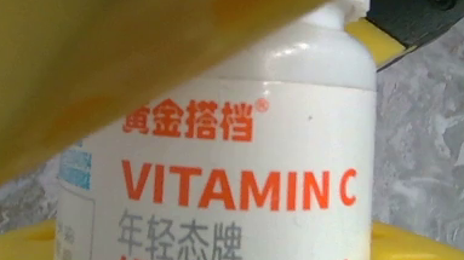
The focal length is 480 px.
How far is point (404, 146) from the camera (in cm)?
34.8
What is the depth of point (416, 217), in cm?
30.1
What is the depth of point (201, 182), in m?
0.05
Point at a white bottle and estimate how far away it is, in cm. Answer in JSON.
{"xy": [215, 212], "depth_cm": 4.9}
